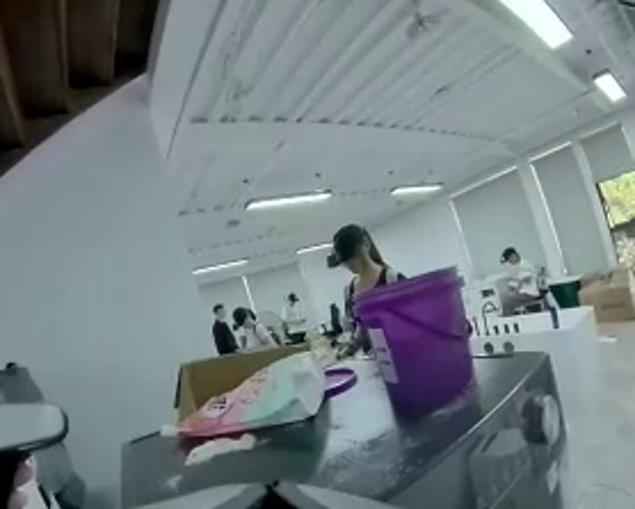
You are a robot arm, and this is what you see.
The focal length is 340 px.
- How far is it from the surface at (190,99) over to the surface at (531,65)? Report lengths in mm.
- 3074 millimetres
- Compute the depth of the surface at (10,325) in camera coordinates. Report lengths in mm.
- 1112 millimetres
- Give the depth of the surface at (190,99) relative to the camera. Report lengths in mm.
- 1923 millimetres
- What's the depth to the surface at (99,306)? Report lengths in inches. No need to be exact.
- 54 inches
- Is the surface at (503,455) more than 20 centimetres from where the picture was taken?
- yes
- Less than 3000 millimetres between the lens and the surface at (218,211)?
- no
